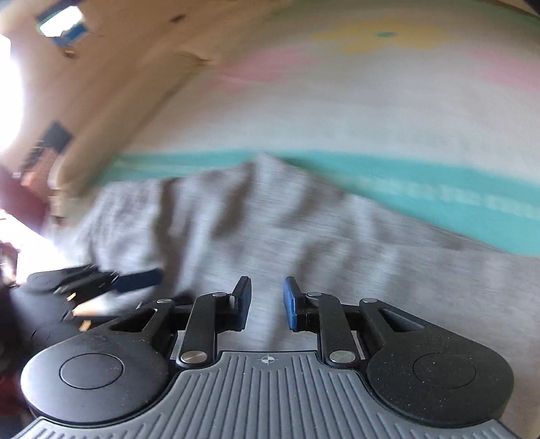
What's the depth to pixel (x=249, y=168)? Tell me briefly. It's about 32 cm away.
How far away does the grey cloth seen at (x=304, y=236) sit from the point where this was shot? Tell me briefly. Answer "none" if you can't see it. The depth is 25 cm.
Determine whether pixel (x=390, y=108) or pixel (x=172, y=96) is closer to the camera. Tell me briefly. Pixel (x=390, y=108), it seems.
